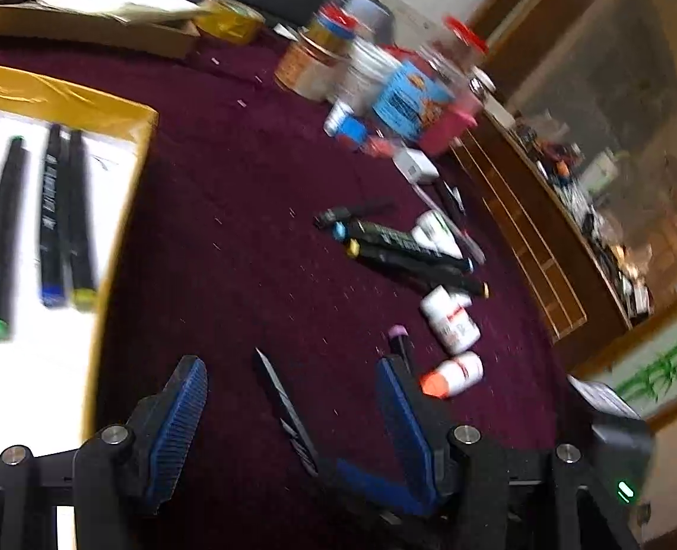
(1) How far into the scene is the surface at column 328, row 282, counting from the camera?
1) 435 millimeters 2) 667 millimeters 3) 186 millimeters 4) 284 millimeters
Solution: 4
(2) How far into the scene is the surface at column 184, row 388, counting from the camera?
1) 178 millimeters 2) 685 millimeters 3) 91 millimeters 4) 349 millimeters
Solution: 3
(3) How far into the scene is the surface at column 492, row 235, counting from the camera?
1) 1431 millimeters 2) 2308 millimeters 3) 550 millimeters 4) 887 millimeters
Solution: 3
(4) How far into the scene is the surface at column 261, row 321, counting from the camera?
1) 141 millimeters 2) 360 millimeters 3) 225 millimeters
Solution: 3
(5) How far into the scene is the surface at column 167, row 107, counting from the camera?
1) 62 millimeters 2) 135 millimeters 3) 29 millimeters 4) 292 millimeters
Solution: 4
